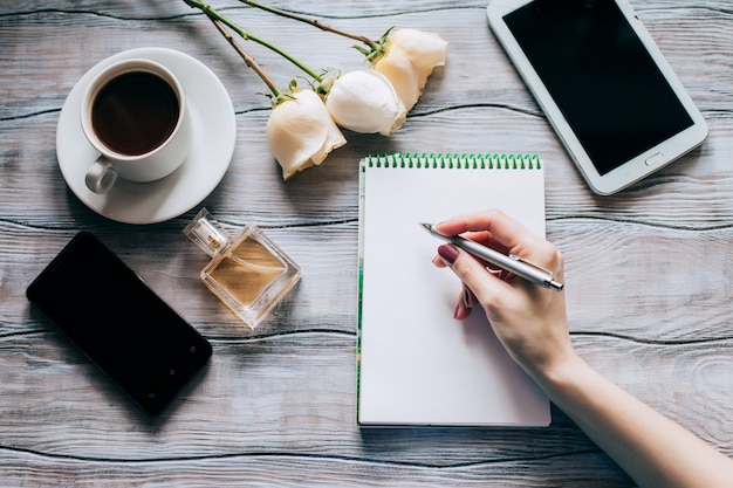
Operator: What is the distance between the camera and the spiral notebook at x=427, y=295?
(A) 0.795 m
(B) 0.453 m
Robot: A
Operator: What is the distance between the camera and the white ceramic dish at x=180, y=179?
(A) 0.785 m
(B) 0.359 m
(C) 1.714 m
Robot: A
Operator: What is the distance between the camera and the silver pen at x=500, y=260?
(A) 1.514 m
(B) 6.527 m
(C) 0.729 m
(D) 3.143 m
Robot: C
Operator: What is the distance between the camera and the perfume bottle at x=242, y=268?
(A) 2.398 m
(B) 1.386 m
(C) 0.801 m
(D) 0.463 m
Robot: C
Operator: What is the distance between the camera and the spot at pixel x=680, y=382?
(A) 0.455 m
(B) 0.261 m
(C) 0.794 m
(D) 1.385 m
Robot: C
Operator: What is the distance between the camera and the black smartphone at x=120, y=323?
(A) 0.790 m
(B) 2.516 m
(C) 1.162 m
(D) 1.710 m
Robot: A
